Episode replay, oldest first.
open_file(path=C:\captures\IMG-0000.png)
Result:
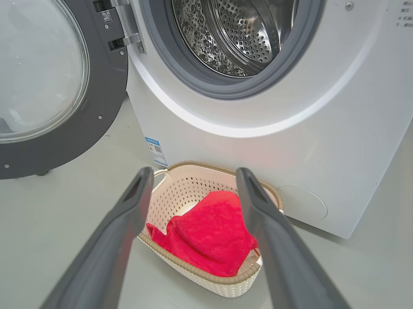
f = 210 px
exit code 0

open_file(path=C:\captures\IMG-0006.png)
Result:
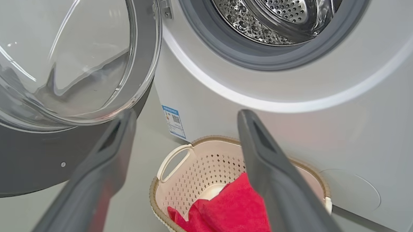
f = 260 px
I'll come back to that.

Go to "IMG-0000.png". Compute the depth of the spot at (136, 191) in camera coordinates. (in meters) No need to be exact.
Its depth is about 0.09 m.
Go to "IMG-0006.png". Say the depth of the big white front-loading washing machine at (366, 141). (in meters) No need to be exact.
Estimated at 0.44 m.
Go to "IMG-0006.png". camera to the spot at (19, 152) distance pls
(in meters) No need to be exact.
Maybe 0.31 m.
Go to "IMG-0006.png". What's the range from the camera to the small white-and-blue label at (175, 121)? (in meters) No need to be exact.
Its depth is about 0.74 m.
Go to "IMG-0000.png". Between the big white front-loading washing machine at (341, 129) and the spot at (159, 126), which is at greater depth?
The spot at (159, 126), it's more distant.
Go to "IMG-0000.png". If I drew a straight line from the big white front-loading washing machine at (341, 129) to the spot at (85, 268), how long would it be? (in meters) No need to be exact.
About 0.37 m apart.
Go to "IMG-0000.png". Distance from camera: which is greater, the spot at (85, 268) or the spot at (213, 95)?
The more distant is the spot at (213, 95).
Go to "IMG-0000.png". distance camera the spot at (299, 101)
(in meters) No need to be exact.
Its depth is about 0.36 m.
